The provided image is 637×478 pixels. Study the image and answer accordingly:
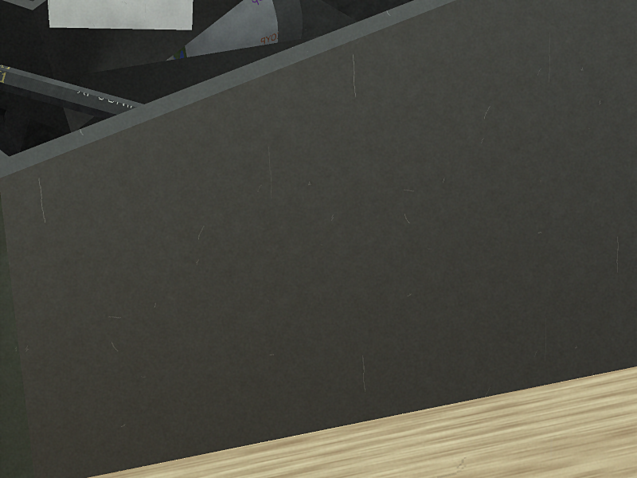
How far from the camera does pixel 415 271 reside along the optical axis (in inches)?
37.01

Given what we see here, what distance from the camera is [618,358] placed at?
1035 mm

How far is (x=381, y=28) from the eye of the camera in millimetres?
879

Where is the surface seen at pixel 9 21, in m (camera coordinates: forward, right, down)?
(1.101, -0.131, -0.092)

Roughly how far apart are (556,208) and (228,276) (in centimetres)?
15.1

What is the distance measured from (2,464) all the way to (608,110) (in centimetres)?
26.1

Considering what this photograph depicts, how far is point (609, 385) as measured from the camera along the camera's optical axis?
1.983ft

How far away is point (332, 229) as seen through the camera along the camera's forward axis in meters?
0.905

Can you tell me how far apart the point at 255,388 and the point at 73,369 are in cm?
8.2

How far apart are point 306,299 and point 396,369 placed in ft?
0.201

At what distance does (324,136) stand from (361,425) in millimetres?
299

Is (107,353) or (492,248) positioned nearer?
(107,353)

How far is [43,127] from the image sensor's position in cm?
126.5

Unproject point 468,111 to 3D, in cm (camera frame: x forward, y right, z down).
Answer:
(92.1, 5.3, -4.5)

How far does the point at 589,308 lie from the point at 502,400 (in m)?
0.415

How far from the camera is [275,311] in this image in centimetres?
90.5

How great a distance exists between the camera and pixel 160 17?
1.044 meters

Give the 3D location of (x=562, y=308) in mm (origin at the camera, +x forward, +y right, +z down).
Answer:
(1000, 94, 27)

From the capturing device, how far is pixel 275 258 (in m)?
0.894

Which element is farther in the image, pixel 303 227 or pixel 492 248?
pixel 492 248
